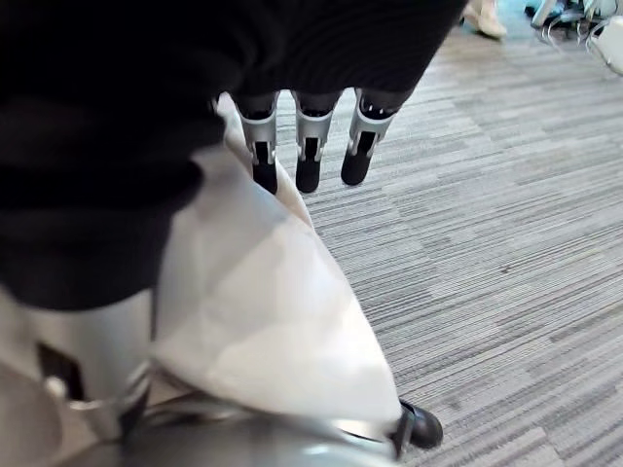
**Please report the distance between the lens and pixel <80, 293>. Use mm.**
I'd estimate 61 millimetres.

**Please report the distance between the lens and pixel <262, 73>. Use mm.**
I'd estimate 66 millimetres.

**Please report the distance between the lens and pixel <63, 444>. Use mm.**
I'd estimate 108 millimetres.

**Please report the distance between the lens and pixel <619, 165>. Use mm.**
I'd estimate 914 millimetres.

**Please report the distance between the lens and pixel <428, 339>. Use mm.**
I'd estimate 585 millimetres.

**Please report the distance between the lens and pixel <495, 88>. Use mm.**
I'd estimate 1070 millimetres.

